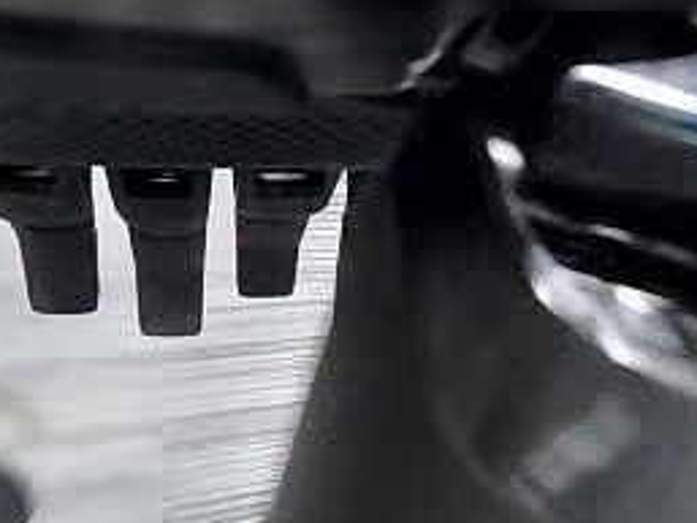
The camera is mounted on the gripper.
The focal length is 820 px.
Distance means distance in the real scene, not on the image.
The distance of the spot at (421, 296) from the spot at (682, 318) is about 2.4 cm.
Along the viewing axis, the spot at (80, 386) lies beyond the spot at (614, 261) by 52.6 cm.
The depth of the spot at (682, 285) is 8.1 cm.
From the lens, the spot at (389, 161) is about 8.9 cm away.
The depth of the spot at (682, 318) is 7.8 cm.
